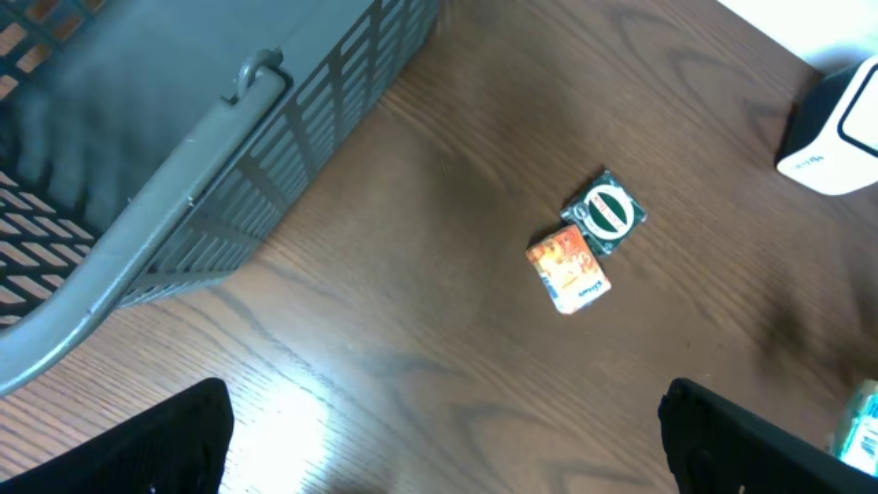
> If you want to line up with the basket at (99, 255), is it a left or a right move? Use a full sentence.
The lateral correction needed for the basket at (99, 255) is to the left.
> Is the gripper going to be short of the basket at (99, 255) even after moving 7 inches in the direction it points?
Nope
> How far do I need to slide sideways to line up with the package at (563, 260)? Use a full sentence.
Lining my fingers up with the package at (563, 260) takes a sideways move of 5 inches right.
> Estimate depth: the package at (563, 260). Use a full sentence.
The depth of the package at (563, 260) is 17 inches.
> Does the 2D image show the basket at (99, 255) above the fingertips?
Yep.
